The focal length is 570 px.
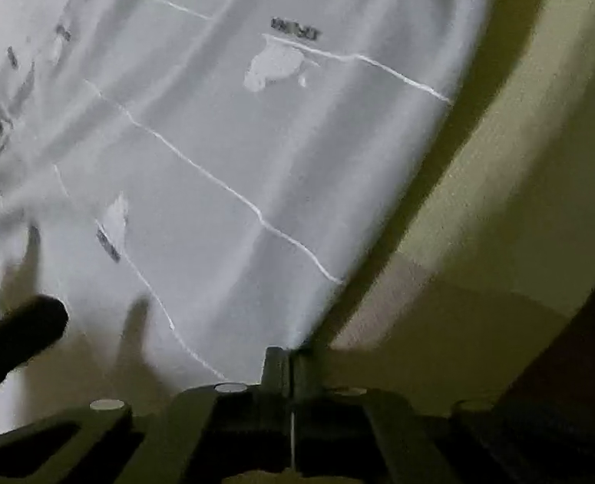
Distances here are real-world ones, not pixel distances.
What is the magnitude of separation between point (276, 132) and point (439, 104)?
5.0 centimetres

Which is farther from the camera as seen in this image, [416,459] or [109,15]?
[109,15]

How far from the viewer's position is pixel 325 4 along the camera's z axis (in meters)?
0.155

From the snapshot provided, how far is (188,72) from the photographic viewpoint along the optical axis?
7.40 inches

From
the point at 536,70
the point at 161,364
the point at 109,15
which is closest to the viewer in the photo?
the point at 536,70

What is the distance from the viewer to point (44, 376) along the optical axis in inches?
8.94

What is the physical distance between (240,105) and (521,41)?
86mm

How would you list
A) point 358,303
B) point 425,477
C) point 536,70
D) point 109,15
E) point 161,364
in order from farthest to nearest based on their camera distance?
point 109,15 → point 161,364 → point 358,303 → point 536,70 → point 425,477

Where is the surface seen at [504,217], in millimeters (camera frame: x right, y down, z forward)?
(47, -6, 125)

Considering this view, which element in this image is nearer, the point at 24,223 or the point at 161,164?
the point at 161,164

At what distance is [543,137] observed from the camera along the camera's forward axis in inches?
4.75

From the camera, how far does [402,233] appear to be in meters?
0.138

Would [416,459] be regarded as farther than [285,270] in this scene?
No

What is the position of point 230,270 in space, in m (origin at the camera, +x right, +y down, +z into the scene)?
(-0.019, 0.008, 0.162)

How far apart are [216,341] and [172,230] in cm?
4.1

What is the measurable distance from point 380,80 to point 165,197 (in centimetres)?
8.5

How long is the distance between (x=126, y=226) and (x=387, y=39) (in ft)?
0.374

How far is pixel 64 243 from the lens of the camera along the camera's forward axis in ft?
0.739

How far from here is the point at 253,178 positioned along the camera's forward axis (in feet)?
0.531

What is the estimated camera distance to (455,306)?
5.11 inches

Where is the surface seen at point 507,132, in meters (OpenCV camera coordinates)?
(0.049, -0.025, 0.125)

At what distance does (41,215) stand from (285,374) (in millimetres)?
172

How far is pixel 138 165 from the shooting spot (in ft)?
0.655
